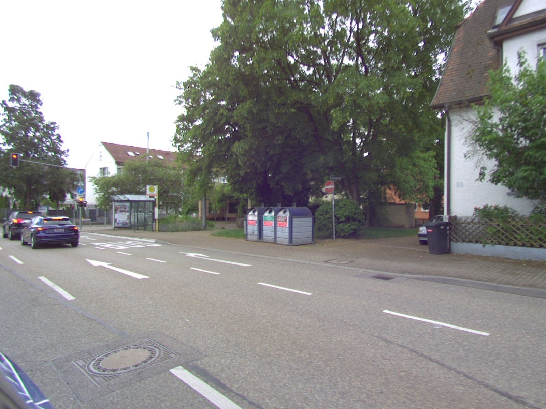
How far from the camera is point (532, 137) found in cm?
853

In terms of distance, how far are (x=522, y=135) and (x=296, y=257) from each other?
750 centimetres

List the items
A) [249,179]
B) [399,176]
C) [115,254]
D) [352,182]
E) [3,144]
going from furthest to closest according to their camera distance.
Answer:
[3,144]
[399,176]
[249,179]
[352,182]
[115,254]

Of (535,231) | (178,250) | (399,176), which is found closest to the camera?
(535,231)

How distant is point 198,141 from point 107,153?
1719 inches

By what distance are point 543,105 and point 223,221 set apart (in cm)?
4127

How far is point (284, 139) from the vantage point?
17.2m

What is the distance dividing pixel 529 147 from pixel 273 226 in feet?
33.0

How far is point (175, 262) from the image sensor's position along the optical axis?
11510mm

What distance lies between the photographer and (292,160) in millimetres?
23933

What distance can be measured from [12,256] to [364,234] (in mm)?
15660

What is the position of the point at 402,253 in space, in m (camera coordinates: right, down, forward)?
(4.77, 1.74, 12.38)

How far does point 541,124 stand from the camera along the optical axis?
26.0ft

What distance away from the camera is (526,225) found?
8.93m

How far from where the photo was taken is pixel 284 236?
14998 millimetres

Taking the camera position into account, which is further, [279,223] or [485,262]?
[279,223]

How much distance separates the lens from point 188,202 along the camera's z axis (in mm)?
34444

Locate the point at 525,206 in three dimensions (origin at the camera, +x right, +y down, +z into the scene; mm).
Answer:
(7875, 46, 10343)

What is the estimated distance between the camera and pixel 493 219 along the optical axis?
10.1 meters

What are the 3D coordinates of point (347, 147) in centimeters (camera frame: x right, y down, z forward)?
(384, -285, 1742)

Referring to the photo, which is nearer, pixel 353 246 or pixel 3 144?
pixel 353 246

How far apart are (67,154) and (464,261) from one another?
167 ft

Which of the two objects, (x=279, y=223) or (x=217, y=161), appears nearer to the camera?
(x=279, y=223)
